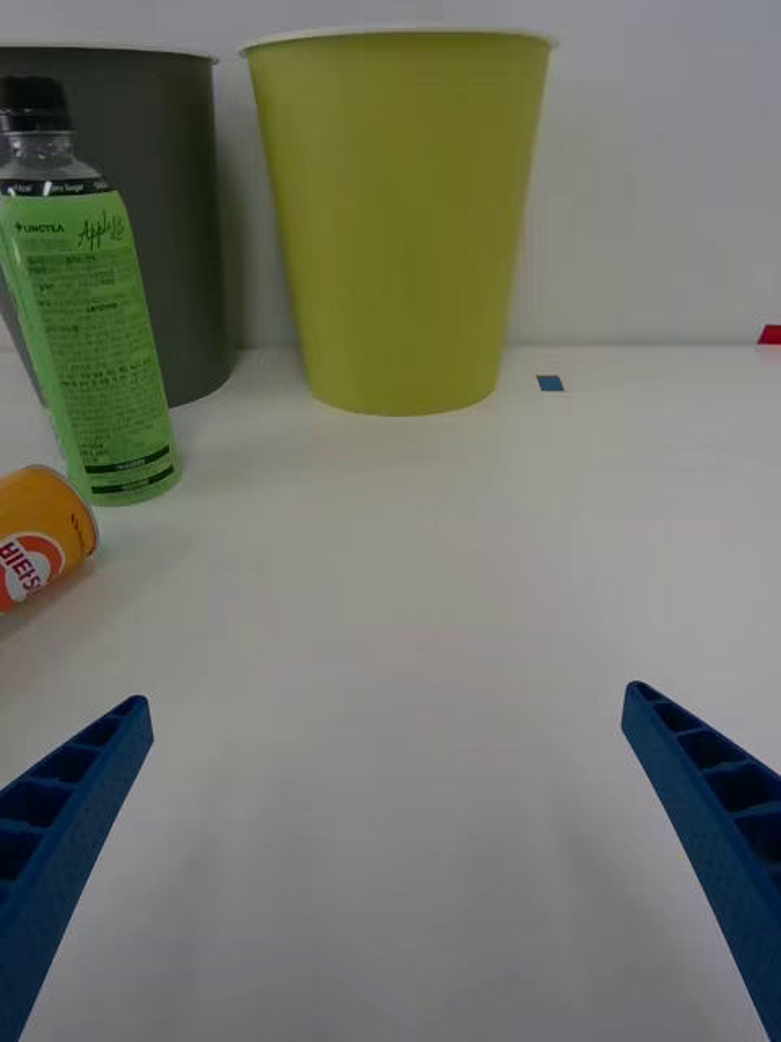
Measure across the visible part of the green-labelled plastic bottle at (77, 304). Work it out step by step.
Actual size: about 19.3 cm
Endpoints: (36, 112), (121, 505)
Size in the image = sqrt((121 - 36)^2 + (505 - 112)^2) = 402 px
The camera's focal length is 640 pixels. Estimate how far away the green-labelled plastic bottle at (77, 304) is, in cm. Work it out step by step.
Depth = focal length * actual size / size in the image = 640 * 19.3 / 402 = 30.7 cm
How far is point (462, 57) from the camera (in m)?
0.35
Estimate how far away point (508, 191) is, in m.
0.42
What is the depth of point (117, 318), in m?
0.32
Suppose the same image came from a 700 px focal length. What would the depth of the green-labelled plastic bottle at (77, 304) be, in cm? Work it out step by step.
Depth = focal length * actual size / size in the image = 700 * 19.3 / 402 = 33.6 cm
